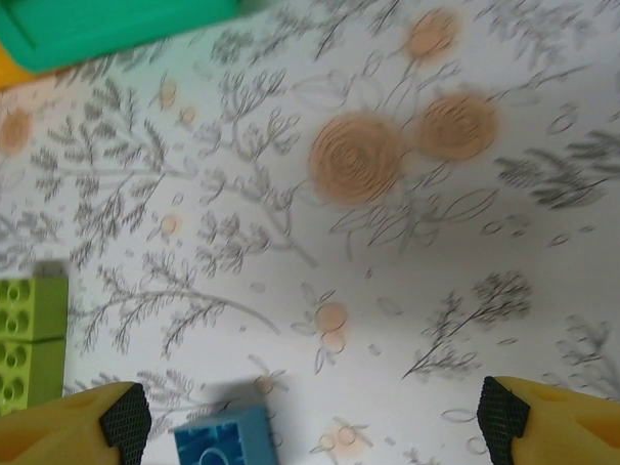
Input: If the blue lego at (227, 455) and the lime brick at (30, 304) were both pushed leftward across the camera's view, which of the lime brick at (30, 304) or the blue lego at (227, 455) would be in the lead?
Output: the lime brick
Input: After a horizontal flip of this frame, like a selfie preview, where would the teal bin at (47, 35) appear: right or left?
Output: right
Input: If a loop walks image rows from top to bottom, which of the lime brick at (30, 304) or the blue lego at (227, 455) does it hit last?
Output: the blue lego
Input: If the blue lego at (227, 455) started tipping sideways toward the lime brick at (30, 304), which side of the blue lego at (227, 455), left or right as the camera sees it, would need a brace?
Output: left
